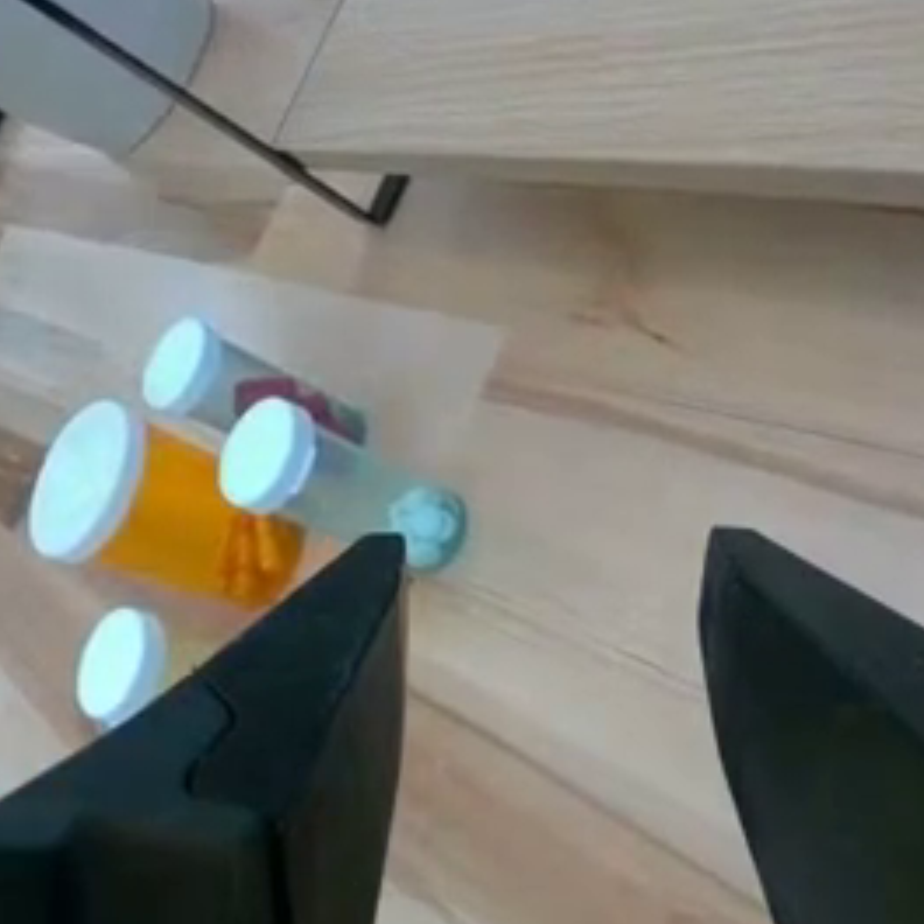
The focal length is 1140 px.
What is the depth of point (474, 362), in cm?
31.4
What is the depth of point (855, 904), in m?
0.07
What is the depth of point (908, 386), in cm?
22.3
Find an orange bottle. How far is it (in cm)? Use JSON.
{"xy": [131, 509], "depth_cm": 29.1}
